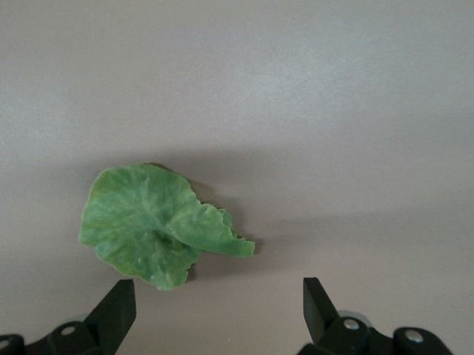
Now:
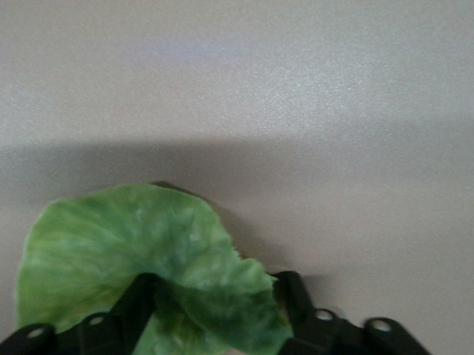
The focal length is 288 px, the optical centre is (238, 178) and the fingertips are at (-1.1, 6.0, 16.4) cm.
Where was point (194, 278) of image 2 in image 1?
[177, 220]
